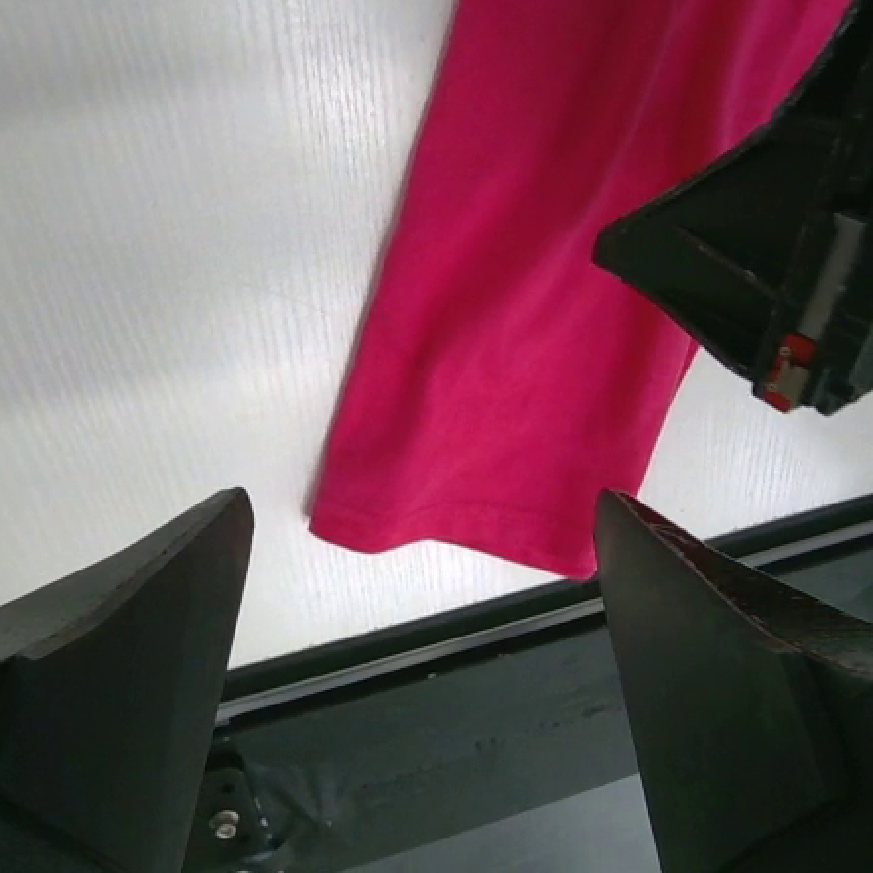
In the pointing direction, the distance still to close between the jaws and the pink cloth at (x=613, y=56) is 17.4 centimeters.
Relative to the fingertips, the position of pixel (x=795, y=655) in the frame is lower.
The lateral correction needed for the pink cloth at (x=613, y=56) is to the right.
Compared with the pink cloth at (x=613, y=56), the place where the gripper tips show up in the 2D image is lower.
